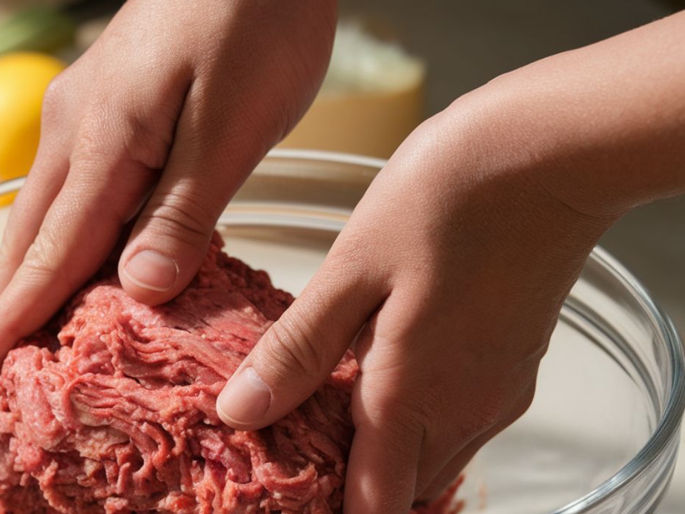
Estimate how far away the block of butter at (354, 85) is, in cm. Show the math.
Opposite edges: (358, 23), (296, 150)
Actual size: about 5.4 cm
Apparent size = sqrt((358 - 296)^2 + (150 - 23)^2) = 141 px
Focal length: about 2800 px
Depth = focal length * actual size / apparent size = 2800 * 5.4 / 141 = 107.2 cm
